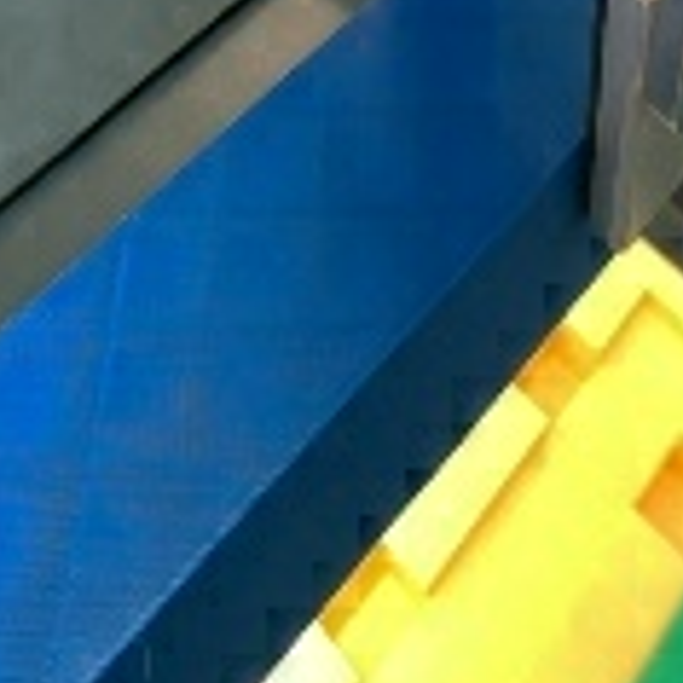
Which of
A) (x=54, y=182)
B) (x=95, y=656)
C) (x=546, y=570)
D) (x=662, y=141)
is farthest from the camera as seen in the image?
(x=54, y=182)

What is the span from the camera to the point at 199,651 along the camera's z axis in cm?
12.1

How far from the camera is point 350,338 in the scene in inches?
4.92

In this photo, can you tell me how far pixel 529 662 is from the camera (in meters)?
0.317

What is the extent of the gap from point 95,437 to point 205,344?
17 millimetres

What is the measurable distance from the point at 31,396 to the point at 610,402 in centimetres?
27.5

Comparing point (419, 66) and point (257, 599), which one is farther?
point (419, 66)

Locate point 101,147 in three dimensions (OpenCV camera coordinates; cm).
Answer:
(-12.8, -8.0, 51.2)

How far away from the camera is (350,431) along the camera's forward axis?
12.4 centimetres

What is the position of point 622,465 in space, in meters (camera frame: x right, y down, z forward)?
(0.110, 0.037, 0.344)

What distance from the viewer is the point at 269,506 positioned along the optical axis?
0.388 ft

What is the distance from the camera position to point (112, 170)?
50.4cm

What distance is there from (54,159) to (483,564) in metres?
0.302

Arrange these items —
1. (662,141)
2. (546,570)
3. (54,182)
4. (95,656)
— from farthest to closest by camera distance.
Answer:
1. (54,182)
2. (546,570)
3. (662,141)
4. (95,656)

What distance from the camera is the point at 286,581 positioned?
0.420 ft

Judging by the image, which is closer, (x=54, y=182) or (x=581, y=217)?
(x=581, y=217)

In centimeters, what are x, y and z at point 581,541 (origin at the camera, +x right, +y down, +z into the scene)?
(9.1, 5.7, 33.4)

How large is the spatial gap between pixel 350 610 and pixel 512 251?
220 millimetres

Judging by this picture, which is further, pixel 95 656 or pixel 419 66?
pixel 419 66

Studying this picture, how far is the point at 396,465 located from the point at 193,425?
0.031 meters

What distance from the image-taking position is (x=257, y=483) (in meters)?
0.117

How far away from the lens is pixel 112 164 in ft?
1.658
